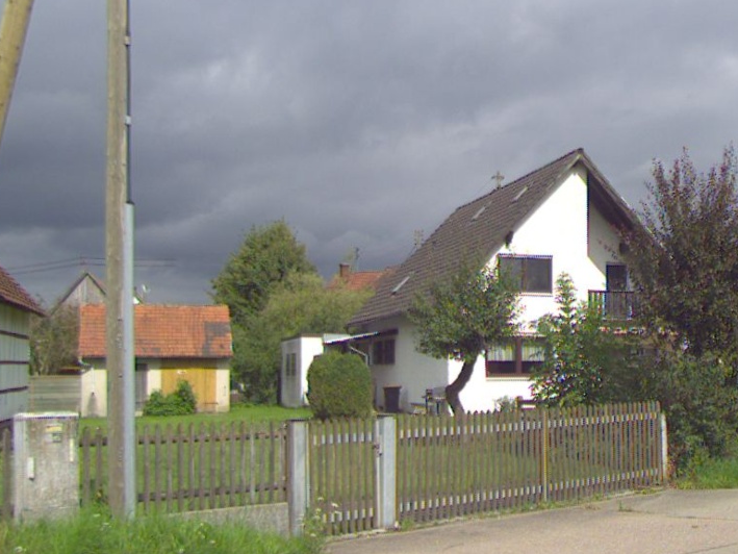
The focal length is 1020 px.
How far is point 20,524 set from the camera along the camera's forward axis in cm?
820

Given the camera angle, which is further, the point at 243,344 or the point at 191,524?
the point at 243,344

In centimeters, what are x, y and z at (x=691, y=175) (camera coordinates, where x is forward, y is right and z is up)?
(1655, 533, 161)

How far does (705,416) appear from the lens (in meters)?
15.1

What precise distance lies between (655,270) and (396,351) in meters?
23.8

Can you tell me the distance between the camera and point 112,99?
30.9 feet

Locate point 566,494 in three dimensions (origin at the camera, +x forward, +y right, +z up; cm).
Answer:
(1295, 257, -270)

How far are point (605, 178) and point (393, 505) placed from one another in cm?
2663

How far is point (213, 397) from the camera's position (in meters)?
45.2

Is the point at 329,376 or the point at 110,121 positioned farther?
the point at 329,376

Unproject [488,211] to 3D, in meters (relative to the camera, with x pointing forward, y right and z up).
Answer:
(38.14, 4.54, 2.31)

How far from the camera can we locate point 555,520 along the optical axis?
10.3 meters

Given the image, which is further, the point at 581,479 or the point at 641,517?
the point at 581,479

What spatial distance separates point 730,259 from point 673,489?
488 centimetres

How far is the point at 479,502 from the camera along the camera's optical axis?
12.1m

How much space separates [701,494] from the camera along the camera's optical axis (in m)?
11.9

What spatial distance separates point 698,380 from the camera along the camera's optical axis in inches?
595

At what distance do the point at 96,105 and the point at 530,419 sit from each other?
21.7 ft

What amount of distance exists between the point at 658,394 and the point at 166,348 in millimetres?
31620

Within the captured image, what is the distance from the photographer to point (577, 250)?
3621 centimetres

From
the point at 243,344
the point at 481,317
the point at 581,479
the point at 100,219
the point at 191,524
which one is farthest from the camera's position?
the point at 243,344

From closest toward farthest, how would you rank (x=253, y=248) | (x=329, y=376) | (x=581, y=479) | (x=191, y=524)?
1. (x=191, y=524)
2. (x=581, y=479)
3. (x=329, y=376)
4. (x=253, y=248)

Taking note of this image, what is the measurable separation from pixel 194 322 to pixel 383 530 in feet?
119
